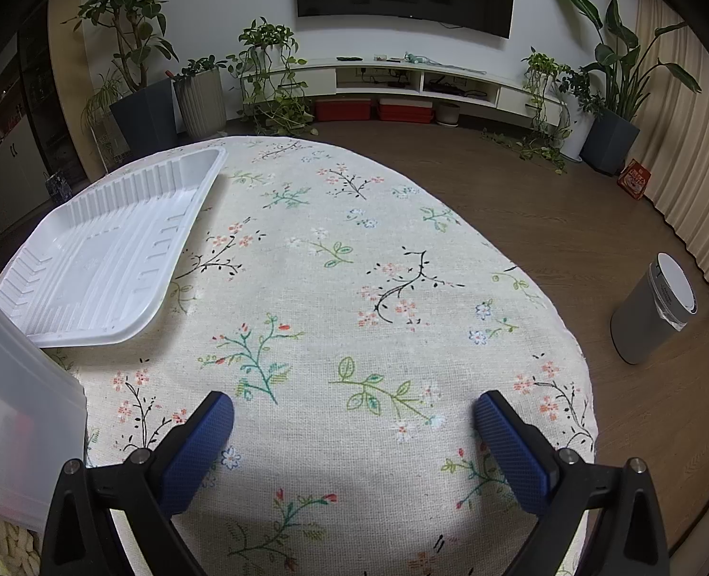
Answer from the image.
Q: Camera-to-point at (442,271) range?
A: 0.158 m.
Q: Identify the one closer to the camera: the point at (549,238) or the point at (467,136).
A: The point at (549,238).
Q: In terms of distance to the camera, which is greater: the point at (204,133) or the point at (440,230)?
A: The point at (204,133).
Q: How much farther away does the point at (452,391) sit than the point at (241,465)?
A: 0.021 m.
